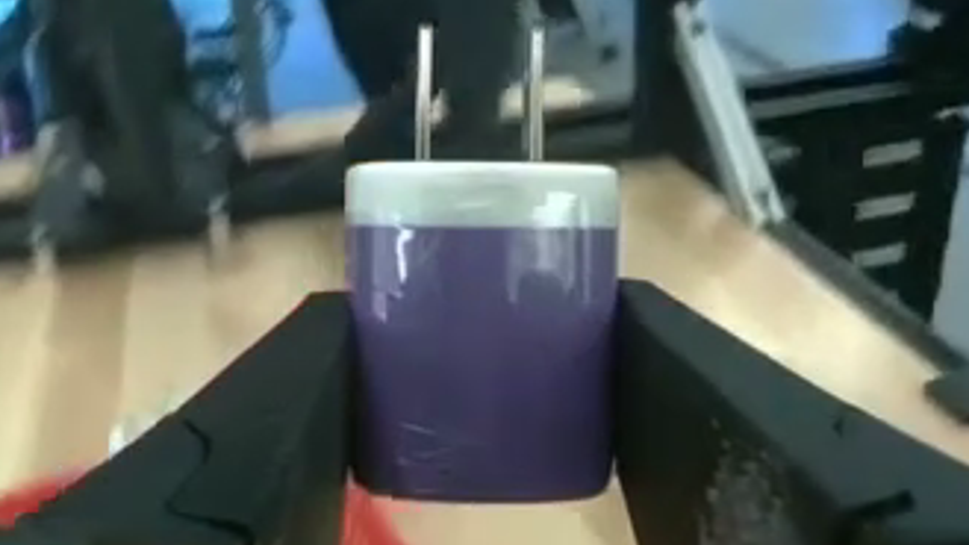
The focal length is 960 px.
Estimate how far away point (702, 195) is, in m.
0.613
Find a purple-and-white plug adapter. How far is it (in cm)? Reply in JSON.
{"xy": [481, 325], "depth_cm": 9.4}
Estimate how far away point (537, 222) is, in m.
0.095
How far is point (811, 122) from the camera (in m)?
0.671
